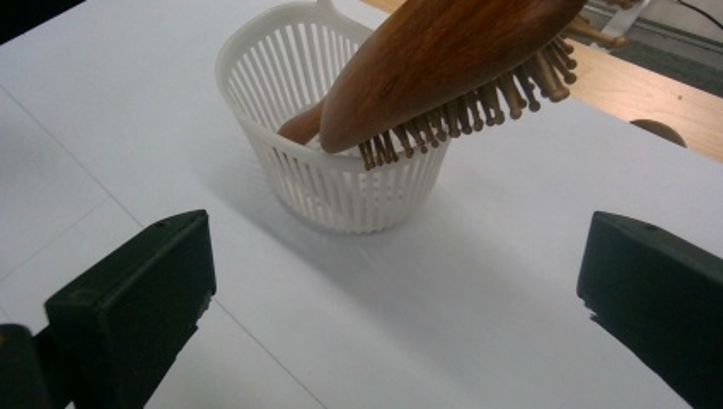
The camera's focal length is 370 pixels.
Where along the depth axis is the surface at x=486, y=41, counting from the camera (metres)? Its depth is about 0.084 metres.
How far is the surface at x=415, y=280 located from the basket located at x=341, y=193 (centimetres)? Looks like 7.9 centimetres.
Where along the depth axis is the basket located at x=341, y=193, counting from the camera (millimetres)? That's 199 millimetres.
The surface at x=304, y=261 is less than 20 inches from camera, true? yes
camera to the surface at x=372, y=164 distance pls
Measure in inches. Depth: 6.2 inches.
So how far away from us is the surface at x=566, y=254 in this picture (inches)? Its depth is about 9.4 inches.
